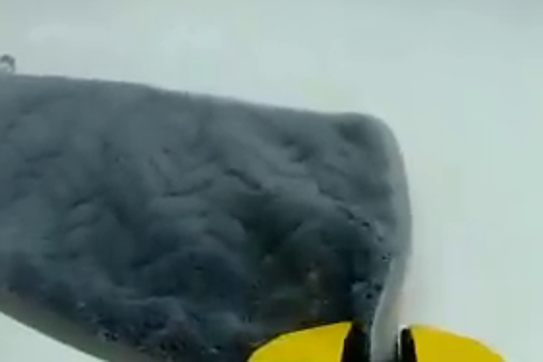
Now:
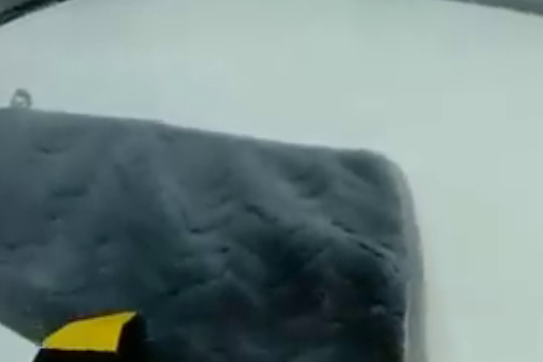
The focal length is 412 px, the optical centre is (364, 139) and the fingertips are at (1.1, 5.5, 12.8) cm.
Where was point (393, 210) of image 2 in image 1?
[383, 178]
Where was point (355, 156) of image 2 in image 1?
[348, 121]
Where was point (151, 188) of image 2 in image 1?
[133, 150]
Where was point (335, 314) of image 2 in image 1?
[320, 288]
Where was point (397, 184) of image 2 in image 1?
[389, 152]
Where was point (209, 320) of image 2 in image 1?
[188, 290]
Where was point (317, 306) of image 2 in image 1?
[302, 279]
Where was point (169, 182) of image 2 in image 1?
[151, 144]
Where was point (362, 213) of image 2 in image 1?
[351, 181]
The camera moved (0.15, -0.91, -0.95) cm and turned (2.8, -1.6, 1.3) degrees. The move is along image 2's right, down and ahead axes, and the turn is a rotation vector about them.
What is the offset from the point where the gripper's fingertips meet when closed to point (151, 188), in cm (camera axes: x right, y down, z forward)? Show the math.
In image 1: (133, 150)
Lens distortion: too large to triangulate
Depth ≈ 20.2 cm
Right of the camera ≈ -11.6 cm
Down from the camera ≈ 2.7 cm
From the fingertips = (right, down, depth) − fingertips = (-11.6, 2.7, 20.2) − (1.1, 5.5, 12.8) = (-12.7, -2.8, 7.4) cm
If I closed now, would that point be between the fingertips? no
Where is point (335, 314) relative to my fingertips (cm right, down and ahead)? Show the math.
In image 1: (320, 288)
Lens distortion: too large to triangulate
Depth ≈ 14.1 cm
Right of the camera ≈ -1.1 cm
Down from the camera ≈ 6.4 cm
From the fingertips = (right, down, depth) − fingertips = (-1.1, 6.4, 14.1) − (1.1, 5.5, 12.8) = (-2.2, 0.9, 1.3) cm
If I closed now, would that point be between the fingertips? maybe
